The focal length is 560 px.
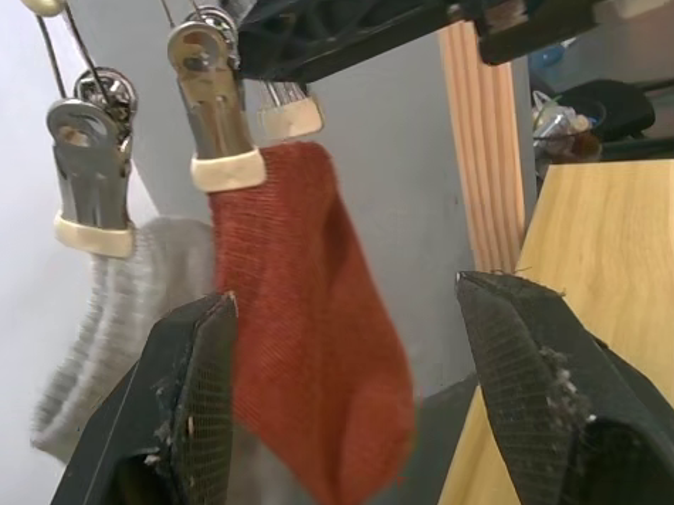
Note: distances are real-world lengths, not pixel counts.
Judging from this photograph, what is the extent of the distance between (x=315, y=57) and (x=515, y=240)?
329 mm

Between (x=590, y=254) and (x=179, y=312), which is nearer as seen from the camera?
(x=179, y=312)

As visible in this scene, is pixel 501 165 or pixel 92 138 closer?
pixel 92 138

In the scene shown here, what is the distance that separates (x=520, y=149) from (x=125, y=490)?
15.52 inches

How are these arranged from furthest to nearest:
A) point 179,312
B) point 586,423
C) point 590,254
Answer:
point 590,254 > point 179,312 > point 586,423

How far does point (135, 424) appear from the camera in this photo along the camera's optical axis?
0.07 metres

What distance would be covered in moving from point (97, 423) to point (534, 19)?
124 millimetres

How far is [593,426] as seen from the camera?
65 mm

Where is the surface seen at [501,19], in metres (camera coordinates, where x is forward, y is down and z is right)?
(0.132, -0.053, 0.038)

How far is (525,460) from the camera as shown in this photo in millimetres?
79

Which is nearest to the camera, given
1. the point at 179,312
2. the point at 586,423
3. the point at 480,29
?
the point at 586,423

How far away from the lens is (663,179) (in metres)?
0.43

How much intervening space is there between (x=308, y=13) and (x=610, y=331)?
26.7cm

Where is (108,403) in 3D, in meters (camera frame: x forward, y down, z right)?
(0.070, 0.019, -0.029)

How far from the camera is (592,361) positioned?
0.236 ft

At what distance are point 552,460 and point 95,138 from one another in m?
0.12

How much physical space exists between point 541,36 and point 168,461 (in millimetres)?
123

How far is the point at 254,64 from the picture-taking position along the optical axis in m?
0.14

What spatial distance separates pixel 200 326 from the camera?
0.273ft

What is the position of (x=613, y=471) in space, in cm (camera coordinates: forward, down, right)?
(6.6, 2.6, 3.2)

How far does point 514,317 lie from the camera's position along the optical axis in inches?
3.21

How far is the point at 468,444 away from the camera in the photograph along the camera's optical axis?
0.28 meters
